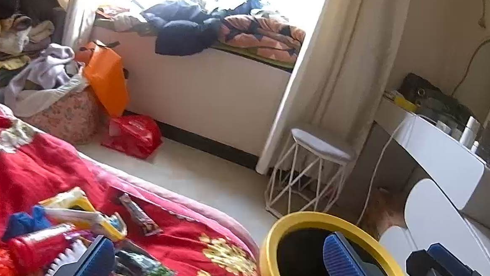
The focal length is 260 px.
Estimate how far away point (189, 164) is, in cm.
146.4
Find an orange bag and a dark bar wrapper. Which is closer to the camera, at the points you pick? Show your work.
Orange bag: at (107, 82), depth ≈ 128.0 cm
Dark bar wrapper: at (138, 214), depth ≈ 31.9 cm
Depths: 31.9 < 128.0
Closer to the camera: dark bar wrapper
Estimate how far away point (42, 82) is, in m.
1.064
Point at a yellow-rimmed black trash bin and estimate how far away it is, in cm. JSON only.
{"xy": [304, 233], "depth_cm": 40.3}
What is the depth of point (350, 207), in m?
1.409
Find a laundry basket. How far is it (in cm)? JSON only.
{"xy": [65, 111], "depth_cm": 116.0}
